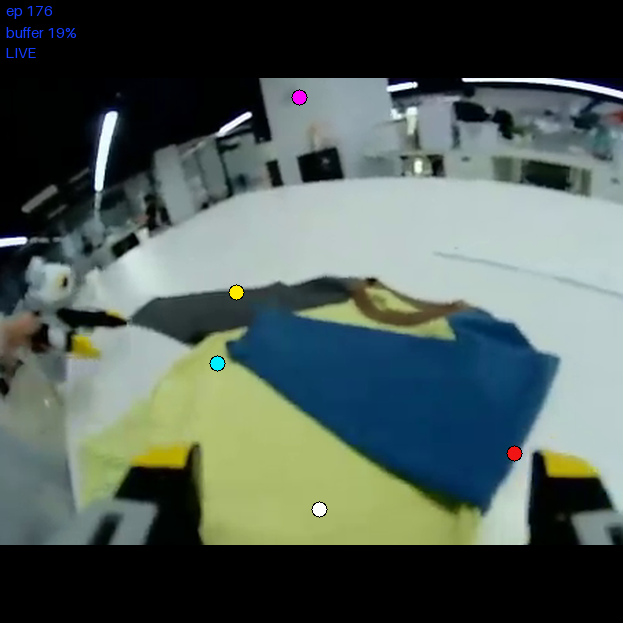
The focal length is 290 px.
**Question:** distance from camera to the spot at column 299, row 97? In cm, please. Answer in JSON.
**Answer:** {"estimate_cm": 243.1}

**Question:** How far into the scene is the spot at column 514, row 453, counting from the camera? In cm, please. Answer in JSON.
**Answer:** {"estimate_cm": 13.3}

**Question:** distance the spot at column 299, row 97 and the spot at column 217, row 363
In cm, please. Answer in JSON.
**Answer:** {"estimate_cm": 311.5}

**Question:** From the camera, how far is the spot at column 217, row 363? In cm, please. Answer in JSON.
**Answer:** {"estimate_cm": 31.0}

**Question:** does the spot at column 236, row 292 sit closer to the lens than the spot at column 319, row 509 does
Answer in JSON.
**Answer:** {"estimate": false}

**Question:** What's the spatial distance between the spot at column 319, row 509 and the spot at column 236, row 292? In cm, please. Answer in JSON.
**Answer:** {"estimate_cm": 36.3}

